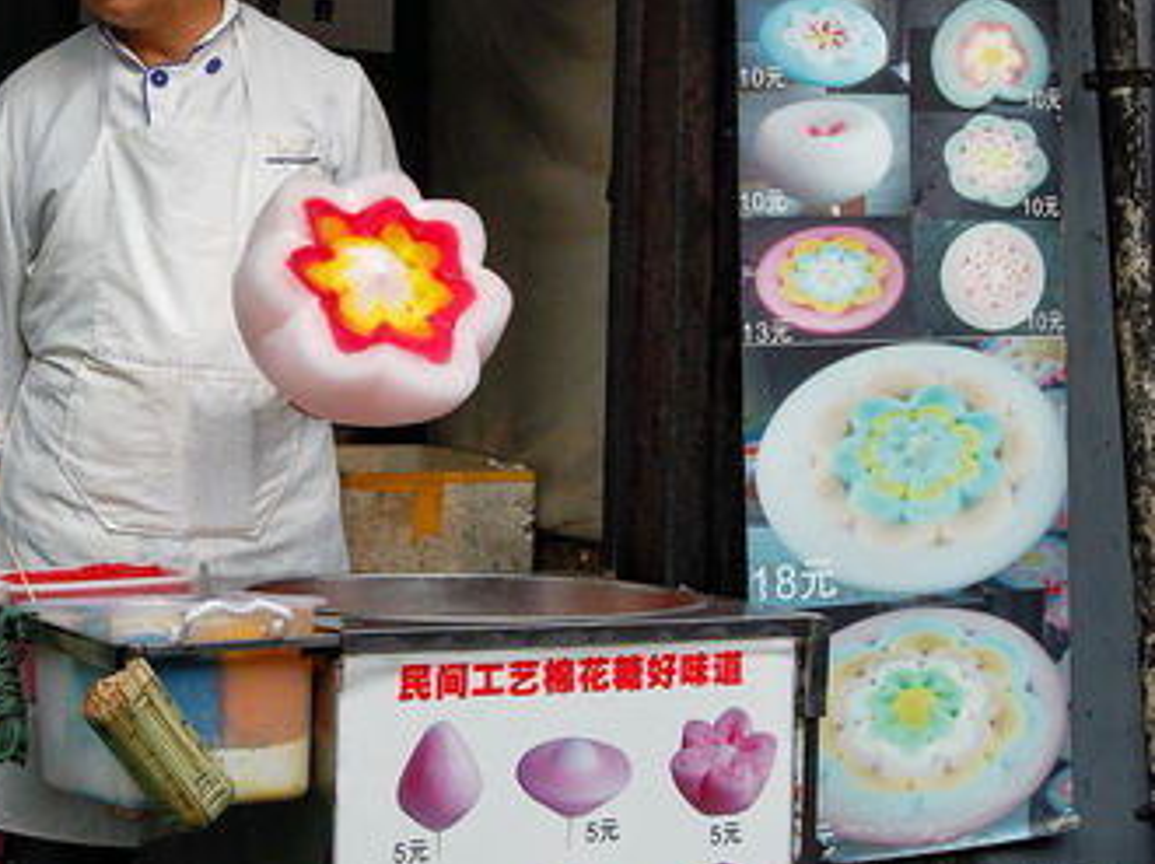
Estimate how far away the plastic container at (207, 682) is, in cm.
306.6
